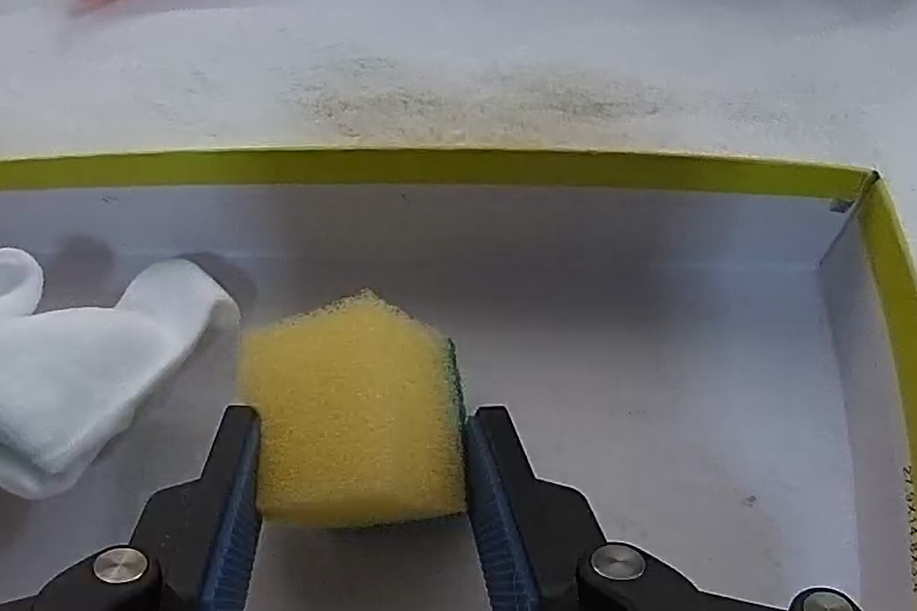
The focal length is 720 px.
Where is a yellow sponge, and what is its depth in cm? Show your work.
Position in the image: (351, 389)
Endpoints: (261, 423), (459, 397)
Apparent size = √((459 − 261)² + (423 − 397)²) = 200 px
True size ≈ 3.2 cm
Distance = focal length × true size / apparent size = 720 × 3.2 / 200 = 11.5 cm
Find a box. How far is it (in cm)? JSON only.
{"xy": [706, 342], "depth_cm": 13.4}
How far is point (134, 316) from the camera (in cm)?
13.2
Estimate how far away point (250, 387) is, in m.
0.117
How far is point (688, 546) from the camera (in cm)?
11.2
